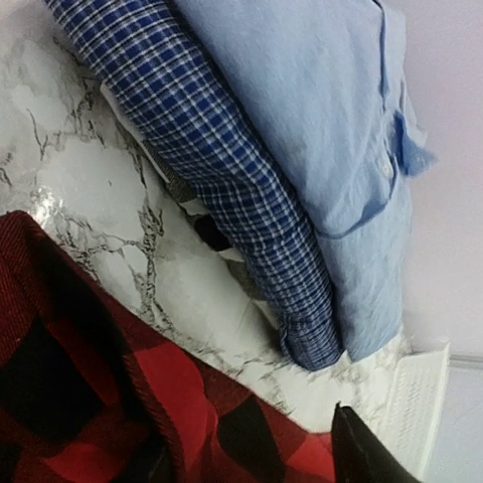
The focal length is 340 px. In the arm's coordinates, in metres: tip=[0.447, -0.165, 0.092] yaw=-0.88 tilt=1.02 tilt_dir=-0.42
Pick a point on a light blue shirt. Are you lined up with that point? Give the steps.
Light blue shirt: pixel (311, 67)
Where the gripper would land if lowered vertically: (111, 360)
Offset right in the image: about 0.036 m
Offset up in the image: about 0.120 m
Image right, in the arm's axes = (cos(yaw), sin(yaw)) = (cos(-0.88), sin(-0.88)) = (0.637, -0.771)
Image up, in the arm's axes = (-sin(yaw), cos(yaw)) = (0.771, 0.637)
Move = offset right * image right + offset up * image up = 0.036 * (0.637, -0.771) + 0.120 * (0.771, 0.637) = (0.115, 0.049) m
New position = tip + move = (0.447, -0.165) + (0.115, 0.049) = (0.562, -0.116) m
Distance to move = sqrt(0.115^2 + 0.049^2) = 0.125 m
Lined up (within 0.02 m)? 0.125 >= 0.02, so no
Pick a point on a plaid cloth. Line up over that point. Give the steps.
Plaid cloth: pixel (166, 85)
Where the gripper would land if lowered vertically: (111, 360)
Offset right in the image: about -0.006 m, after correcting for the viewing angle (in raw pixels, the point is right of the landing spot)
Offset up in the image: about 0.107 m
Image right, in the arm's axes = (cos(yaw), sin(yaw)) = (cos(-0.88), sin(-0.88)) = (0.637, -0.771)
Image up, in the arm's axes = (-sin(yaw), cos(yaw)) = (0.771, 0.637)
Move = offset right * image right + offset up * image up = -0.006 * (0.637, -0.771) + 0.107 * (0.771, 0.637) = (0.079, 0.073) m
New position = tip + move = (0.447, -0.165) + (0.079, 0.073) = (0.526, -0.092) m
Distance to move = sqrt(0.079^2 + 0.073^2) = 0.108 m
Lined up already (within 0.02 m)? 0.108 >= 0.02, so no
